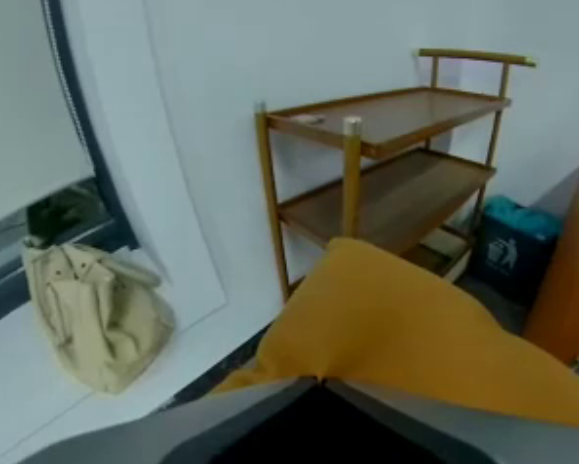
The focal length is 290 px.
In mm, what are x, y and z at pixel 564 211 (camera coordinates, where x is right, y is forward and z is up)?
(942, 763, 80)

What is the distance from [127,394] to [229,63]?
2.375 feet

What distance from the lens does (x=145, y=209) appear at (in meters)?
0.48

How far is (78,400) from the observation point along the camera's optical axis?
0.50 meters

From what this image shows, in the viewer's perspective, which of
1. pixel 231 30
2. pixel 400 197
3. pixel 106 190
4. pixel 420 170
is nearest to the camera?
pixel 231 30

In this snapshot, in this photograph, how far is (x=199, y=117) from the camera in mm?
495

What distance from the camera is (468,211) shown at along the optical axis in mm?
965

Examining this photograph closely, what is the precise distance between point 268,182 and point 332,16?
404 mm

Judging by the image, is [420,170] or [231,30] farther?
[420,170]

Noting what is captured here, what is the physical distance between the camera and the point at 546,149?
744 mm

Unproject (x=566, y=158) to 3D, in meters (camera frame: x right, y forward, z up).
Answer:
(0.890, 0.703, 0.251)

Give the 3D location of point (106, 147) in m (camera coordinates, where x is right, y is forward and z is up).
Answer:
(-0.330, 0.485, 0.152)

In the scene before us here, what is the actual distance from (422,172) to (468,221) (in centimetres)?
32.4

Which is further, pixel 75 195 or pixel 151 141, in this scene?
pixel 75 195

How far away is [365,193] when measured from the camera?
0.74 meters

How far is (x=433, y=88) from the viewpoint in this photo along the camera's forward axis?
2.679ft

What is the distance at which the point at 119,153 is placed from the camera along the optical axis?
1.381 ft

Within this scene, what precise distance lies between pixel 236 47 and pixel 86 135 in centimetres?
32.8

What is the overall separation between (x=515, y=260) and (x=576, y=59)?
0.68 m

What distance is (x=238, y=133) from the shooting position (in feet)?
1.82

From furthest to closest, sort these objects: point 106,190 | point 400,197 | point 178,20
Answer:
point 400,197
point 106,190
point 178,20

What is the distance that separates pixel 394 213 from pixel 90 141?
0.66 m

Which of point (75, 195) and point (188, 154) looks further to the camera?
point (75, 195)
